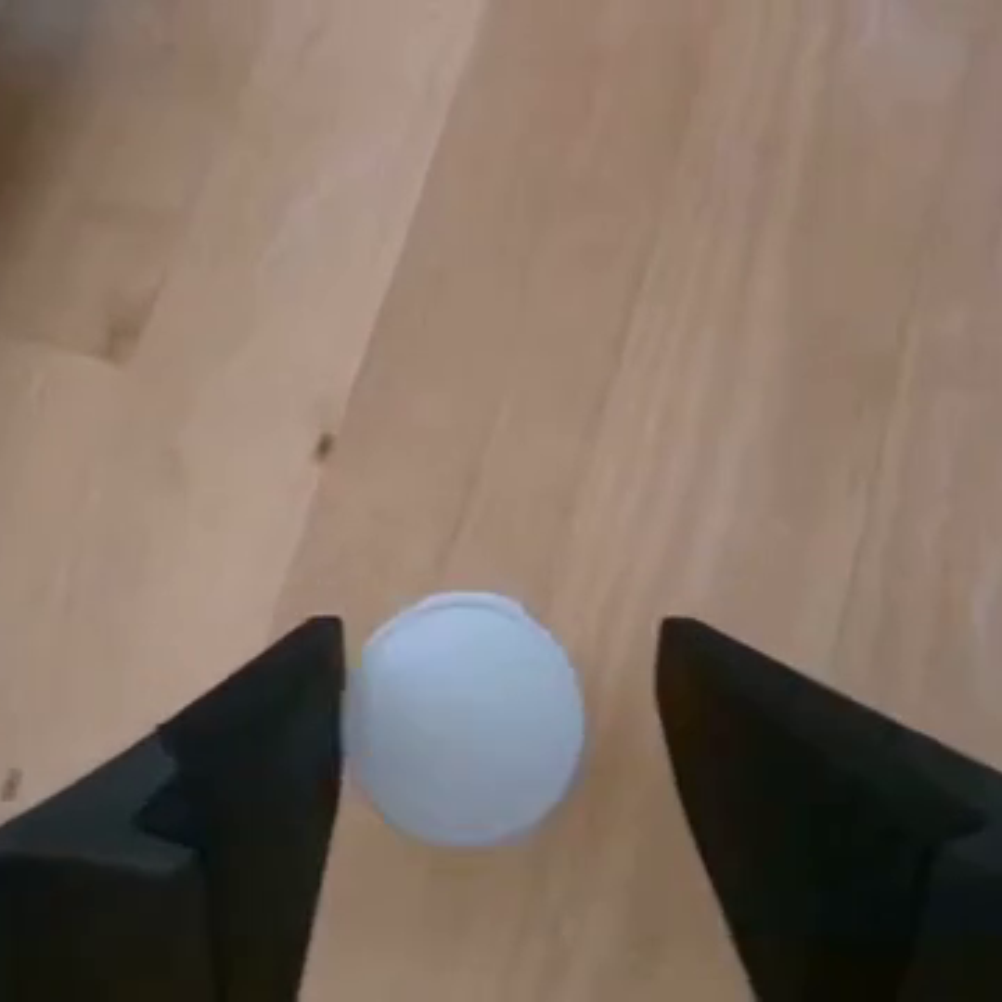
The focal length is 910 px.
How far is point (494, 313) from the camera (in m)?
0.17
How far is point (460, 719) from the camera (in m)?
0.09
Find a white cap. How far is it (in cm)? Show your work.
Pixel: (466, 711)
Edges: (463, 594), (463, 844)
Span in pixels = 844 - 594 = 250 px
True span: about 2.6 cm
Distance from the camera = focal length * true span / span in pixels = 910 * 2.6 / 250 = 9.5 cm
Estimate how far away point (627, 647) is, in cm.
15.3
